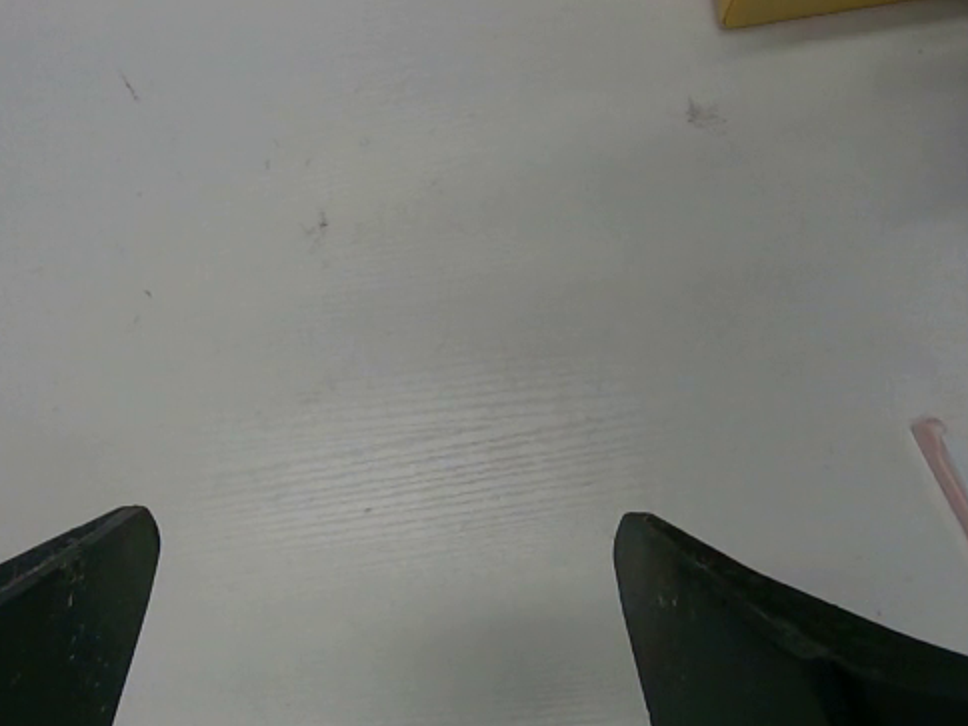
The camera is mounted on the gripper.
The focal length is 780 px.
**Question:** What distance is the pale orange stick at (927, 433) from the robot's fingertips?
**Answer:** 30.5 cm

